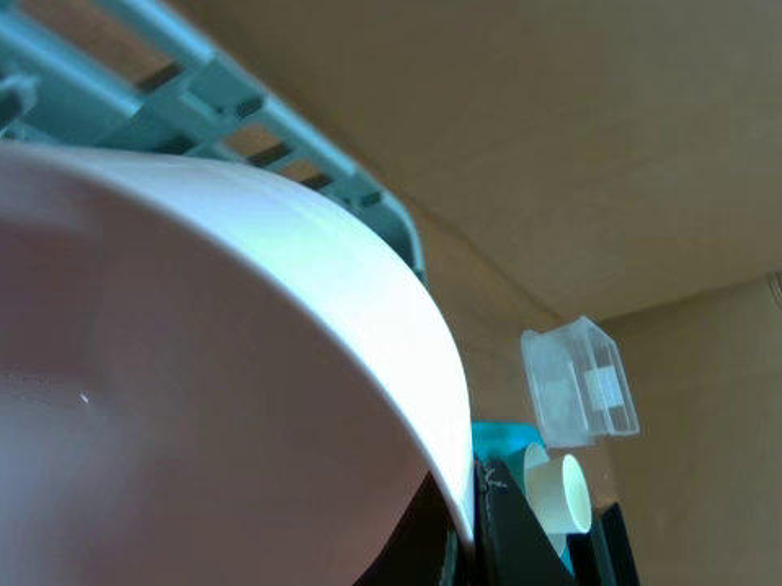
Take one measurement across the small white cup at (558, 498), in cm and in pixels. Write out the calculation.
Physical size ≈ 6.9 cm
Edge pixels: (549, 461), (567, 532)
Apparent size = √((567 − 549)² + (532 − 461)²) = 73 px
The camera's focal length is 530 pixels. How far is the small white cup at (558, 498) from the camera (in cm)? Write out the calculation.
Distance from the camera = focal length × physical size ÷ apparent size = 530 × 6.9 ÷ 73 = 50.1 cm
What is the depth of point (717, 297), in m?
1.229
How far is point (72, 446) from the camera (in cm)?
12.3
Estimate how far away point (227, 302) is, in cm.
11.8
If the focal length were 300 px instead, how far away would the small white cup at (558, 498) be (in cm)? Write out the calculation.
Distance from the camera = focal length × physical size ÷ apparent size = 300 × 6.9 ÷ 73 = 28.4 cm
